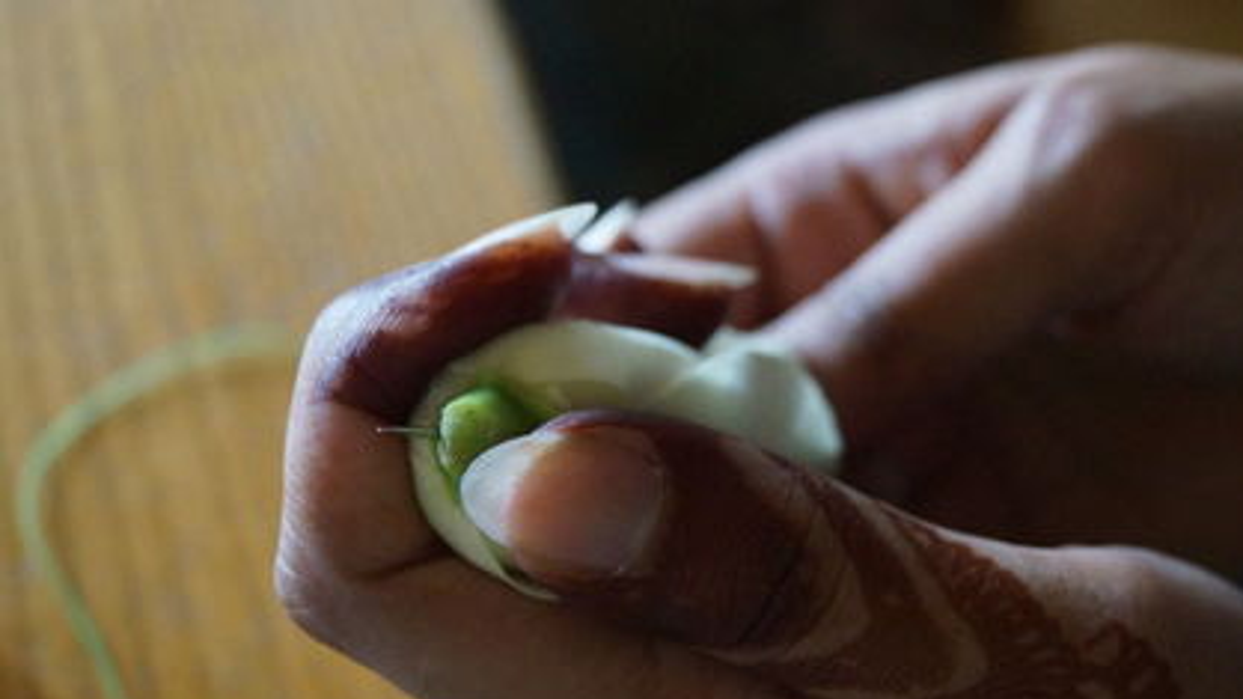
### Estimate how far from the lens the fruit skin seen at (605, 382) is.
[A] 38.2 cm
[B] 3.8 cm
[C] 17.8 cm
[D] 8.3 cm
C

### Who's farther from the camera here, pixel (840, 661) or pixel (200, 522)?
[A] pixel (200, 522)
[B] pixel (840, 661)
A

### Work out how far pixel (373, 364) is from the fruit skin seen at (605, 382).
2.1 cm

